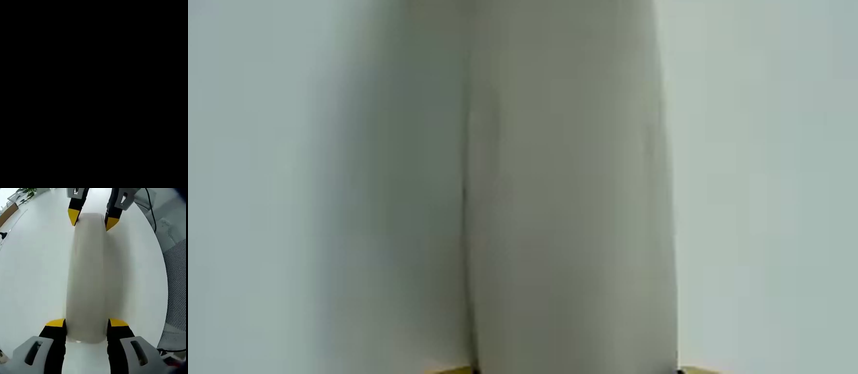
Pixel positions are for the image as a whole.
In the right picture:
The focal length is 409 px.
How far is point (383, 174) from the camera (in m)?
0.122
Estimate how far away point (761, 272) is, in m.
0.143
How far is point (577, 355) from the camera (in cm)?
9.1
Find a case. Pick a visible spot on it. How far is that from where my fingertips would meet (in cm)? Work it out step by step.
Where the fingertips would meet: at (603, 358), depth ≈ 12.8 cm
Case: at (568, 128), depth ≈ 9.5 cm
Ahead = object depth - fingertip depth = 9.5 - 12.8 = -3.3 cm
Right of the fingertips ≈ -1.2 cm
Down from the fingertips ≈ -7.1 cm
Total distance = √(ahead² + right² + down²) = √((-3.3)² + (-1.2)² + (-7.1)²) = 7.9 cm
